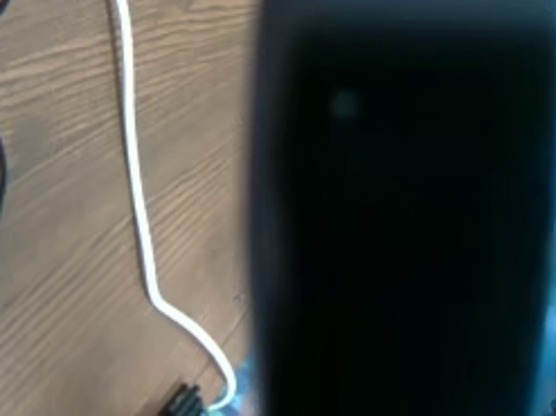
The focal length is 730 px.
- I'd like the distance from the camera to the point at (x=154, y=338). Give it in centimetres. A rough figure will do.
- 73 centimetres
- Which is nearest the camera out of the point at (x=32, y=14) and the point at (x=156, y=120)?
- the point at (x=32, y=14)
- Any idea how far the point at (x=156, y=120) is from the point at (x=32, y=14) in centimetres? A rough figure will do.
- 18 centimetres
- How much is the distance from the point at (x=154, y=338) to the point at (x=34, y=172) in centimetres? A rough figure will do.
- 23 centimetres
- Along the viewing direction, how far away is the point at (x=34, y=172) in centimetres? A rough figure will do.
- 57 centimetres
- Check whether the distance from the camera to the point at (x=52, y=115) is below 80 centimetres.
- yes
